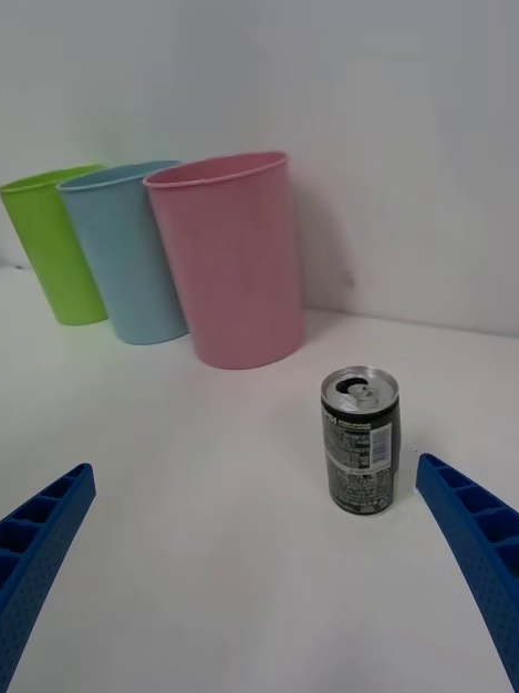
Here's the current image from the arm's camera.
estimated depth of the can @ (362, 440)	28.6 centimetres
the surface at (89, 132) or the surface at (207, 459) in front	The surface at (207, 459)
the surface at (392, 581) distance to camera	28.0 centimetres
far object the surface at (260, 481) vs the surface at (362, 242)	The surface at (362, 242)
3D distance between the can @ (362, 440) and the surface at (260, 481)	11.9 centimetres
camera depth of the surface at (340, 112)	48.0 centimetres
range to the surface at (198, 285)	47.5 centimetres
